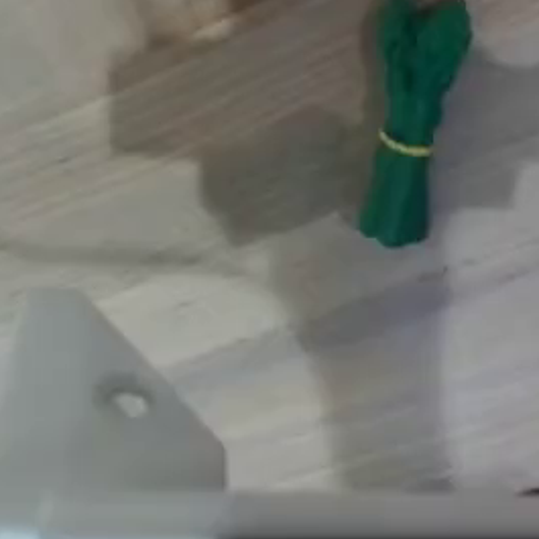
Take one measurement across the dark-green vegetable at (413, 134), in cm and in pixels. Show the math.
True size ≈ 9.0 cm
Edge pixels: (406, 244), (423, 2)
Size in pixels = √((423 - 406)² + (244 - 2)²) = 243 px
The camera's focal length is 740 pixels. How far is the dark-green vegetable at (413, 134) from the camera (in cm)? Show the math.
Depth = focal length × true size / size in pixels = 740 × 9.0 / 243 = 27.4 cm
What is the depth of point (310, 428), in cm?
34.6
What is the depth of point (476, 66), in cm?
28.6
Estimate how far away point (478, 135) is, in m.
0.29
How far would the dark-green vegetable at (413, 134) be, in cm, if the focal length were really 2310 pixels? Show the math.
Depth = focal length × true size / size in pixels = 2310 × 9.0 / 243 = 85.6 cm
